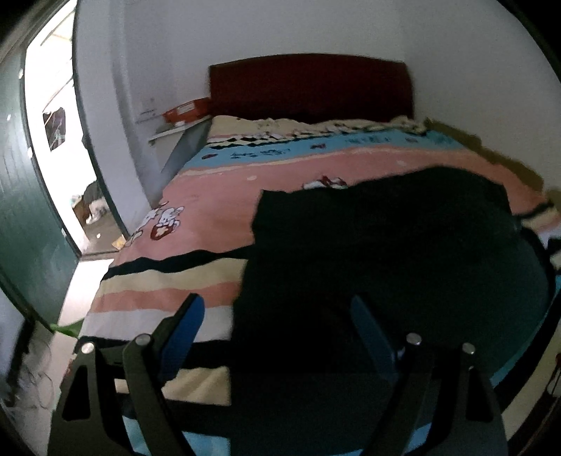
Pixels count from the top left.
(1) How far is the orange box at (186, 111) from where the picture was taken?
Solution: Approximately 41.7 inches
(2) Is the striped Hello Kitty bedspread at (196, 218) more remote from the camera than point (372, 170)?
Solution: Nope
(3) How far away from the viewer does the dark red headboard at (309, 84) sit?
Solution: Approximately 44.6 inches
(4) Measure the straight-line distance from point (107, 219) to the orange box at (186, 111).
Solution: Approximately 59.3 inches
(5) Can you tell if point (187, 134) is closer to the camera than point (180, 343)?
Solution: Nope
